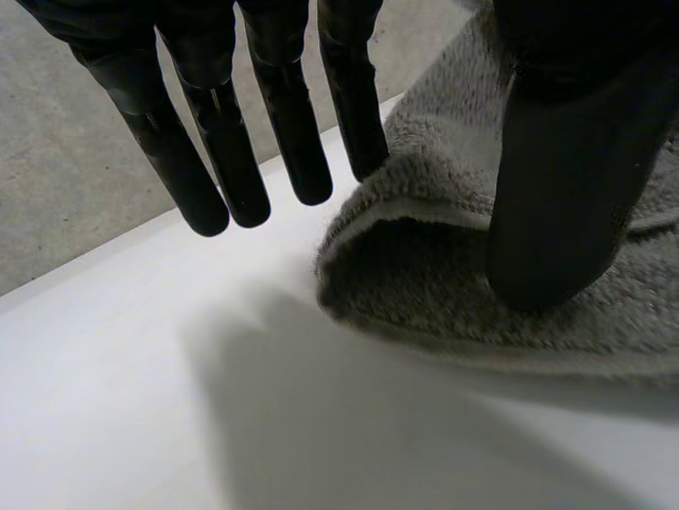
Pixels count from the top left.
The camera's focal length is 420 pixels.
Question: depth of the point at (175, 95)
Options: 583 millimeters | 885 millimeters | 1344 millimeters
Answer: 583 millimeters

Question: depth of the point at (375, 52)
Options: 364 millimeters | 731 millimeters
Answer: 731 millimeters

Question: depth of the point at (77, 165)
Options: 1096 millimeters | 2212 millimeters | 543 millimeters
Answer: 543 millimeters

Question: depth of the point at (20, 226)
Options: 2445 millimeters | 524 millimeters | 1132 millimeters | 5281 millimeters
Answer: 524 millimeters

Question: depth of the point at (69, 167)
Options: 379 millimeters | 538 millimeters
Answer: 538 millimeters

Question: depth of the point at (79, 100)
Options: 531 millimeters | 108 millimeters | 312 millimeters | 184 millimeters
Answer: 531 millimeters

